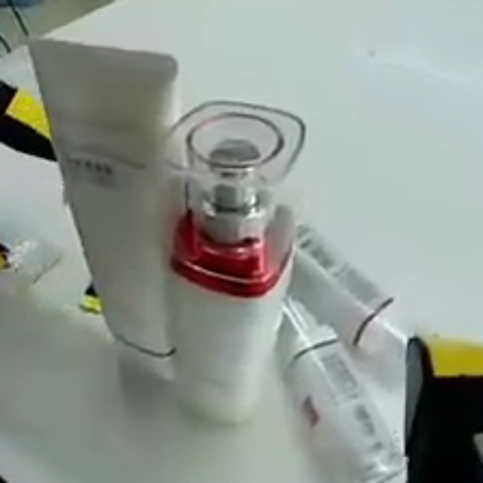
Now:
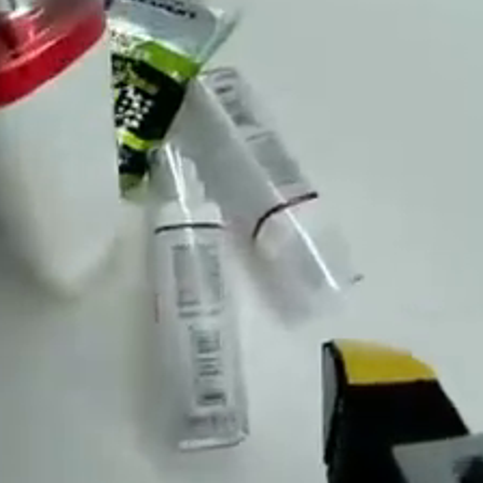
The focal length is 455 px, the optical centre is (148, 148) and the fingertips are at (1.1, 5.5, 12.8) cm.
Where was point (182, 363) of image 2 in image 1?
[347, 434]
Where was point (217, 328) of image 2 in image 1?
[361, 405]
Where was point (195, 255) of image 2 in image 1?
[322, 365]
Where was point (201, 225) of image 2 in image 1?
[321, 344]
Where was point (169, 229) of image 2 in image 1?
[304, 353]
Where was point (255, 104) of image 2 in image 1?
[330, 247]
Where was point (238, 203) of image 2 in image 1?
[339, 322]
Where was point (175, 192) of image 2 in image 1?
[296, 327]
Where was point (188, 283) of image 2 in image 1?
[332, 382]
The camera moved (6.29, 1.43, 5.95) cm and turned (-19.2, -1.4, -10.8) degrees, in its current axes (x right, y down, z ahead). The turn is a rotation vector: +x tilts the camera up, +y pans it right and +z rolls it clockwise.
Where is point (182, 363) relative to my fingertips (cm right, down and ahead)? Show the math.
In image 1: (347, 434)
Lens distortion: too large to triangulate
Depth by eye ≈ 13.8 cm
Right of the camera ≈ 1.1 cm
Down from the camera ≈ 7.1 cm
From the fingertips = (right, down, depth) − fingertips = (1.1, 7.1, 13.8) − (1.1, 5.5, 12.8) = (0.0, 1.6, 1.0) cm
If I closed now, would that point be between the fingertips? maybe
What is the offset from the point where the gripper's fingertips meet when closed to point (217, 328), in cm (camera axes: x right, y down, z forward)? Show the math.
In image 1: (361, 405)
Lens distortion: too large to triangulate
Depth by eye ≈ 14.3 cm
Right of the camera ≈ 2.3 cm
Down from the camera ≈ 6.1 cm
From the fingertips = (right, down, depth) − fingertips = (2.3, 6.1, 14.3) − (1.1, 5.5, 12.8) = (1.2, 0.6, 1.5) cm
If I closed now, would that point be between the fingertips? no
